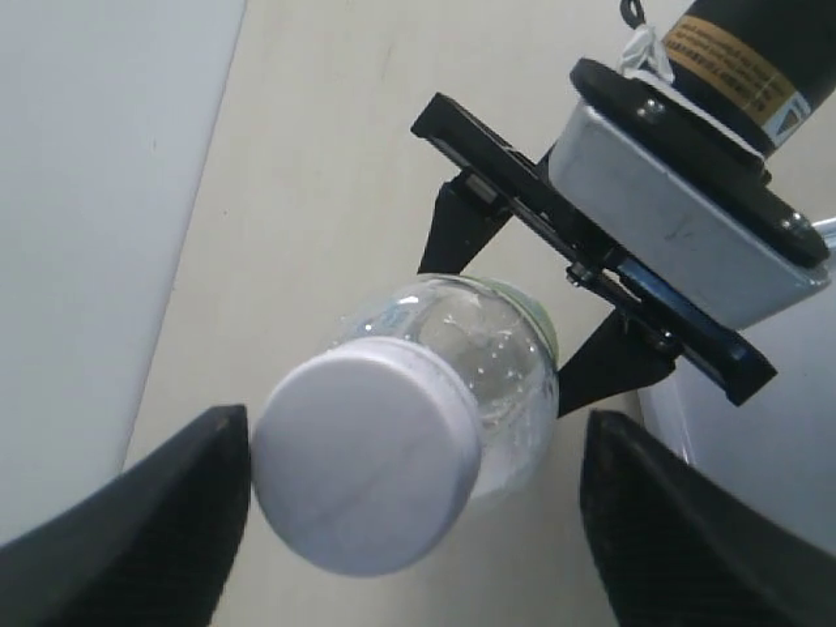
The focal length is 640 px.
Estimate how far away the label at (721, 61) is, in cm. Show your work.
Physical size ≈ 5.2 cm
Edge pixels: (677, 25), (800, 126)
Size in pixels = sqrt((800 - 677)^2 + (126 - 25)^2) = 159 px
Depth = focal length * physical size / size in pixels = 640 * 5.2 / 159 = 20.9 cm
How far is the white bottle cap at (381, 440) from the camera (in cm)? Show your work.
Physical size ≈ 4.0 cm
Edge pixels: (283, 539), (452, 370)
Size in pixels = sqrt((452 - 283)^2 + (539 - 370)^2) = 239 px
Depth = focal length * physical size / size in pixels = 640 * 4.0 / 239 = 10.7 cm
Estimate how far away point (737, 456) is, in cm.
28.2
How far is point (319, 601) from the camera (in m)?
0.334
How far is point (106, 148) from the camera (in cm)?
40.4
